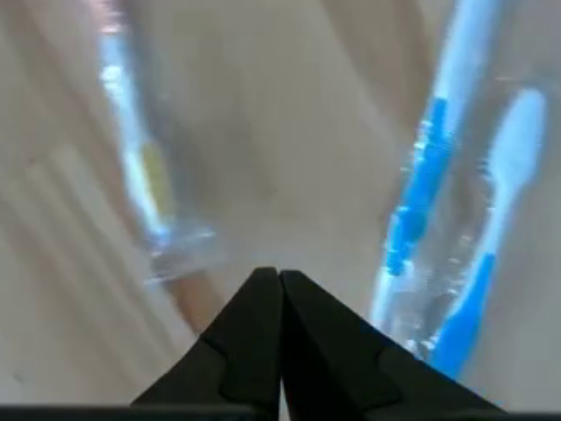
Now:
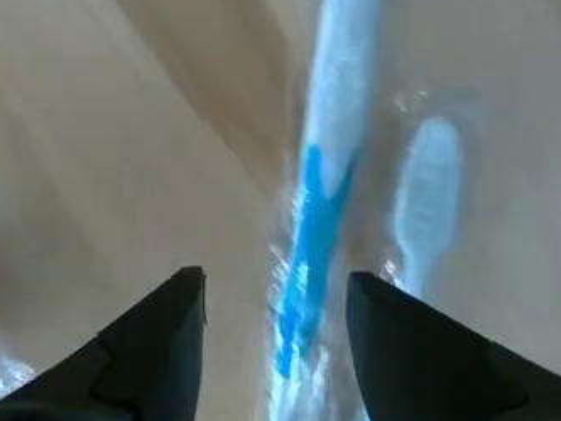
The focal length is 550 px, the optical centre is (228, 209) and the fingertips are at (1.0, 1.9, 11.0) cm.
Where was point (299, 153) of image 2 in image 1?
[427, 102]
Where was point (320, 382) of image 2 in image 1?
[419, 277]
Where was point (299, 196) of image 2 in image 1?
[425, 134]
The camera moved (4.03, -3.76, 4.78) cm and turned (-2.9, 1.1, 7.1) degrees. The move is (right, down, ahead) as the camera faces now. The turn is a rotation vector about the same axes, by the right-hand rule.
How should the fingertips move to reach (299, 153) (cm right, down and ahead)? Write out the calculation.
Same point in image 1: (427, 102)
Lens distortion: small
Without the rotation = (427, 102) rotated by (2.9, -1.1, -7.1) degrees = (401, 50)
Parallax in y = 50 - 153 = -103 px
Pixels from centre = 50 - 209 = -159 px
Depth = (focal length * move down - pixels from centre * move ahead) / parallax = (550 * (-3.76) - (-159) * 4.78) / (-103) = (-2068 - (-760.02)) / (-103) = -1307.98 / (-103) = 12.7 cm
Right of the camera = (x - centre x) * depth / focal length = (299 - 228) * 12.7 / 550 = 1.6 cm
Down from the camera = (y - centre y) * depth / focal length = (153 - 209) * 12.7 / 550 = -1.3 cm
Offset = (right, down, depth) - fingertips = (1.6, -1.3, 12.7) - (1.0, 1.9, 11.0) = (0.6, -3.2, 1.7) cm
If I closed now, would that point be between the fingertips? no
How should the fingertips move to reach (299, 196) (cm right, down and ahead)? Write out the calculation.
Same point in image 1: (425, 134)
Lens distortion: small
Without the rotation = (425, 134) rotated by (2.9, -1.1, -7.1) degrees = (402, 83)
Parallax in y = 83 - 196 = -113 px
Pixels from centre = 83 - 209 = -126 px
Depth = (focal length * move down - pixels from centre * move ahead) / parallax = (550 * (-3.76) - (-126) * 4.78) / (-113) = (-2068 - (-602.28)) / (-113) = -1465.72 / (-113) = 13.0 cm
Right of the camera = (x - centre x) * depth / focal length = (299 - 228) * 13.0 / 550 = 1.7 cm
Down from the camera = (y - centre y) * depth / focal length = (196 - 209) * 13.0 / 550 = -0.3 cm
Offset = (right, down, depth) - fingertips = (1.7, -0.3, 13.0) - (1.0, 1.9, 11.0) = (0.7, -2.2, 2.0) cm
If I closed now, would that point be between the fingertips? no
